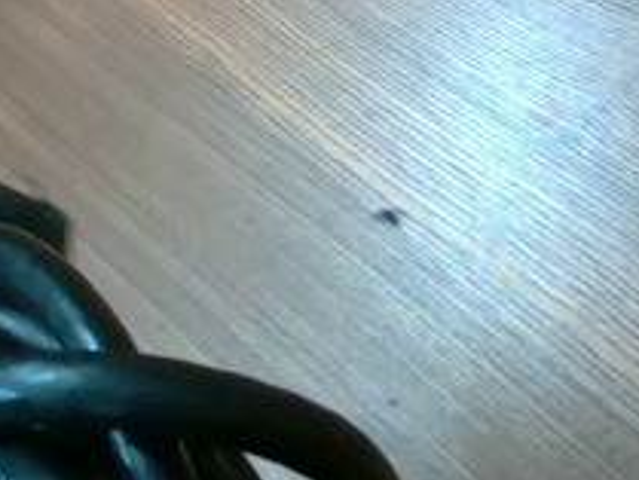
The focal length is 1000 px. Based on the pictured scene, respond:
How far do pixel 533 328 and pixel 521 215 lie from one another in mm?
40

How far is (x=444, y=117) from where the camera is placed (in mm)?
364

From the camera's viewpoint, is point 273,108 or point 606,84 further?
point 273,108

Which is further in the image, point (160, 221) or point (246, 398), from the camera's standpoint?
point (160, 221)

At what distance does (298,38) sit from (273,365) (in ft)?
0.448

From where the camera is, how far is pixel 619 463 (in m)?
0.292

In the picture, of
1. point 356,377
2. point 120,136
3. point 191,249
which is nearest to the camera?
point 356,377

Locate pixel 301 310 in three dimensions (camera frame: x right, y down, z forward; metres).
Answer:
(-0.007, 0.027, 0.370)

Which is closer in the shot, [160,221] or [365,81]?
[365,81]

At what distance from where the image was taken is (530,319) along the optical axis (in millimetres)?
322

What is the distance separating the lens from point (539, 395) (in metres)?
0.312

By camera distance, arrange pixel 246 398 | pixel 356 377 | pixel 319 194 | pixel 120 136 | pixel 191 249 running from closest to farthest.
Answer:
pixel 246 398, pixel 356 377, pixel 319 194, pixel 191 249, pixel 120 136

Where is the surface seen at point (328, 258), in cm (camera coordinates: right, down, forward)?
(0.4, 0.7, 37.0)

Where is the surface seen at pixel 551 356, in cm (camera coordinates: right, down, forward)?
(7.4, 3.7, 31.4)

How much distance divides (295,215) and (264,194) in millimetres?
19

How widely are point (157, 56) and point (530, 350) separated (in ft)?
0.745

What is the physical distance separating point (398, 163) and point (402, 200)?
0.049 feet

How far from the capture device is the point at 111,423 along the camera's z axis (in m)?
0.081

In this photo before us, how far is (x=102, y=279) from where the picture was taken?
0.427 meters

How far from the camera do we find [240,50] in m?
0.429

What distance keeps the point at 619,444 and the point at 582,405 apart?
1.7 cm

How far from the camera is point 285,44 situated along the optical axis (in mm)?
416

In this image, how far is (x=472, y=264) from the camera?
1.113ft
